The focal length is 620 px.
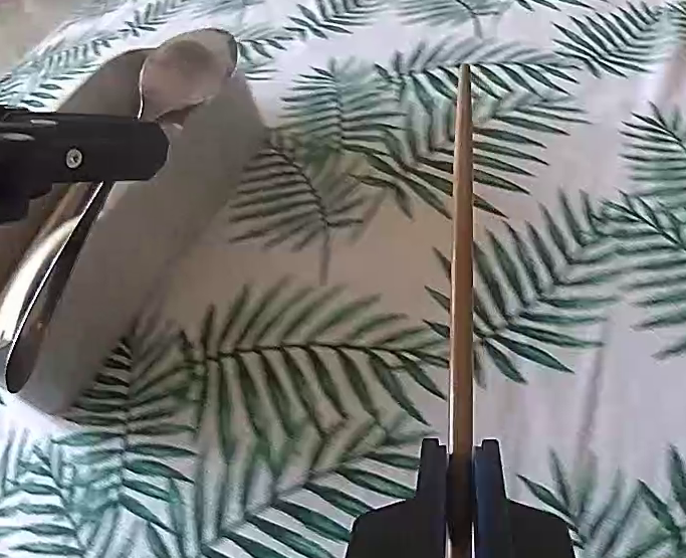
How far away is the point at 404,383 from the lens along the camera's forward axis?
235mm

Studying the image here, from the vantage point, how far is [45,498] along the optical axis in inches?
9.58

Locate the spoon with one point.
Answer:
[185,73]

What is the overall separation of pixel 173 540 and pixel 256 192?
18.3cm

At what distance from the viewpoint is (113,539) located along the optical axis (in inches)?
8.81

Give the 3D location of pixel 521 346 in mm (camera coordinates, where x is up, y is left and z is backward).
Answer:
(-26, -69, -232)

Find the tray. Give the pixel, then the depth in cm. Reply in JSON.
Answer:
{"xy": [160, 234], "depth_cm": 29.5}

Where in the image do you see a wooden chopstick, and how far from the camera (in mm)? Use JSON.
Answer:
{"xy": [458, 234], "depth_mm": 154}

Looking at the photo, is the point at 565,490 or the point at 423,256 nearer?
the point at 565,490

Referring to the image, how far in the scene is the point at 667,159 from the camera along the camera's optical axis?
10.80 inches

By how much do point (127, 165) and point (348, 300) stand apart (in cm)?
12.0

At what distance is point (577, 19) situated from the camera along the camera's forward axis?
371 millimetres

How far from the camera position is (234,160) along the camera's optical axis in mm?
331

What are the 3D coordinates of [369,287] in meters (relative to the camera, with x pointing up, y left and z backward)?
(-0.003, -0.011, -0.269)

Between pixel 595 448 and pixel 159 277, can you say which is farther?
pixel 159 277

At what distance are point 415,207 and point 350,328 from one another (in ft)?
0.23

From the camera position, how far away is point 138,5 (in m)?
0.57

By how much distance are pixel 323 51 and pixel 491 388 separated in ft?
0.91

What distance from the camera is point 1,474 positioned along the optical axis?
0.26m

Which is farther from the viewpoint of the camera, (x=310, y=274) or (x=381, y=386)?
(x=310, y=274)
